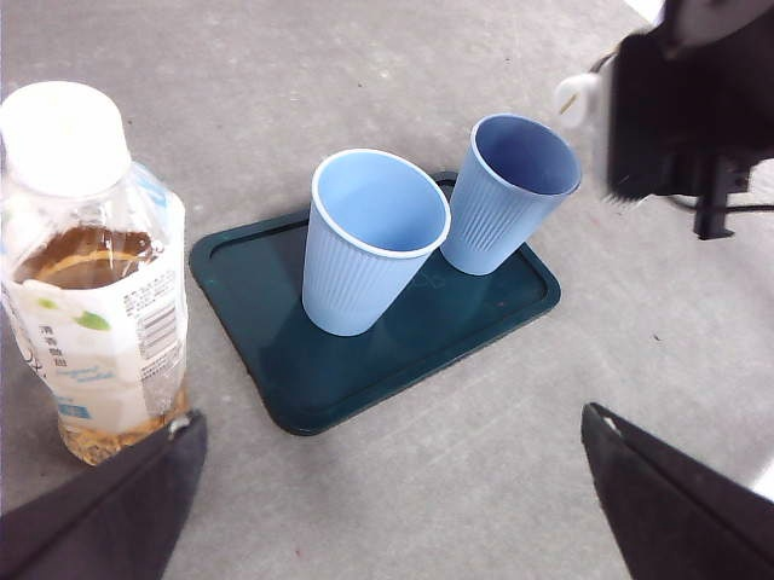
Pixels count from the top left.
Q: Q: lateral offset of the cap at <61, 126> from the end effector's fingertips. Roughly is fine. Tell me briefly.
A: It comes to 4 inches to the left.
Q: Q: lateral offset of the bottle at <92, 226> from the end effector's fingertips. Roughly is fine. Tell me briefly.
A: It comes to 4 inches to the left.
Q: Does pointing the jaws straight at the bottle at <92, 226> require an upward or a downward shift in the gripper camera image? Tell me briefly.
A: That's a move up.
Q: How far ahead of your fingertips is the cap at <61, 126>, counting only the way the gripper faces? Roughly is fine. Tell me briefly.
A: Around 2 inches forward.
